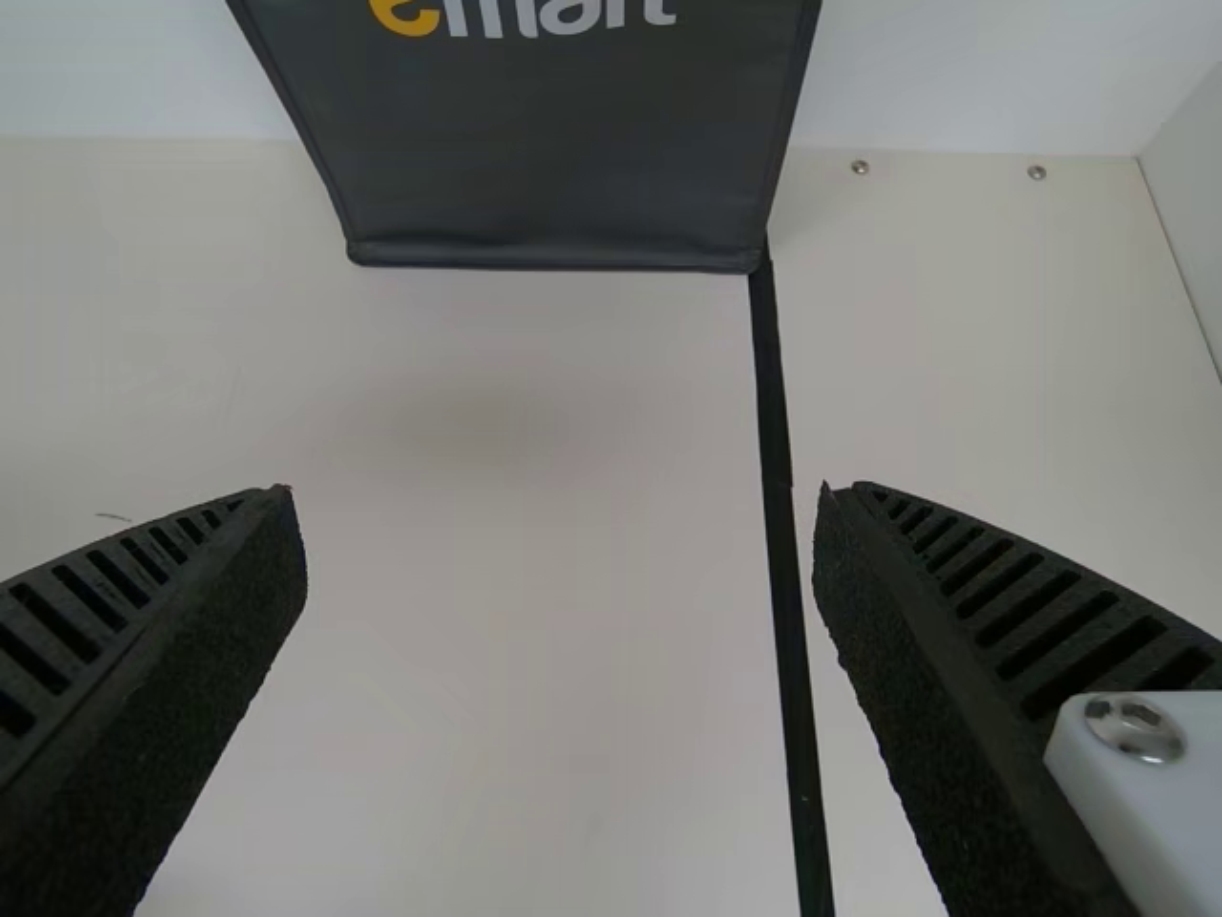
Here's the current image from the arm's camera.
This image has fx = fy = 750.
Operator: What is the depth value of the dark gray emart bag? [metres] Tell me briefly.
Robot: Depth: 0.435m.
